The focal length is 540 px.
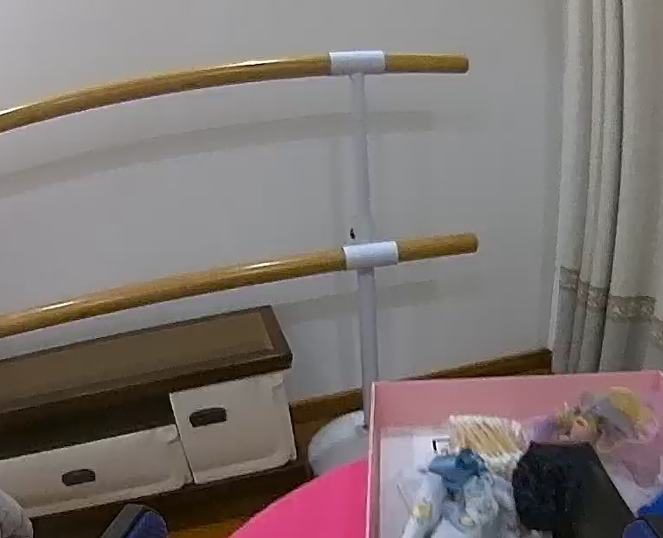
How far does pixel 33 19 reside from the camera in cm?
121.0

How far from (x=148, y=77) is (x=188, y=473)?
100.6 cm

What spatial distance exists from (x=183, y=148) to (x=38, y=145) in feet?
1.355

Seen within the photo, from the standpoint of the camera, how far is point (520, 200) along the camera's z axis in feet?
5.776

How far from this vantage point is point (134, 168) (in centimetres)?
143.5

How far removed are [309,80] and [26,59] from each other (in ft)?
2.574

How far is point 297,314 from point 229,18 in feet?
2.919

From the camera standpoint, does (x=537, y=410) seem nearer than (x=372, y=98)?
Yes

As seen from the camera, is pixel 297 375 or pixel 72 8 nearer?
pixel 72 8

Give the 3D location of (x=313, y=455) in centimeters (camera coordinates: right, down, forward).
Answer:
(-6.1, 55.4, 159.2)

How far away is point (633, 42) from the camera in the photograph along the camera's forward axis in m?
1.168

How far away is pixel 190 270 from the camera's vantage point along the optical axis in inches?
61.32

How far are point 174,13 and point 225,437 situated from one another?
3.691 feet

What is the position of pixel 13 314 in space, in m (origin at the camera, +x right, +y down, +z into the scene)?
(-0.777, 0.083, 1.185)

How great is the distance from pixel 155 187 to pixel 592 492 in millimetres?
1378

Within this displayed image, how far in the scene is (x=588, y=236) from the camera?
154.9cm

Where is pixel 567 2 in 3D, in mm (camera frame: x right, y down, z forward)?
(657, -813, 1390)

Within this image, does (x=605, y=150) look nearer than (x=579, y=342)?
Yes

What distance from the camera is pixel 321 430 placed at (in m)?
1.695

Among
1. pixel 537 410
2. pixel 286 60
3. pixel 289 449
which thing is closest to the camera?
pixel 537 410

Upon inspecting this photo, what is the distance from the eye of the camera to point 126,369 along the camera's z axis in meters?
1.353

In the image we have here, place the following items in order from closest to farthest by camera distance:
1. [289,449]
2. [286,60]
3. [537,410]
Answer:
[537,410], [286,60], [289,449]

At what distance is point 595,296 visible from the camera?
1546mm
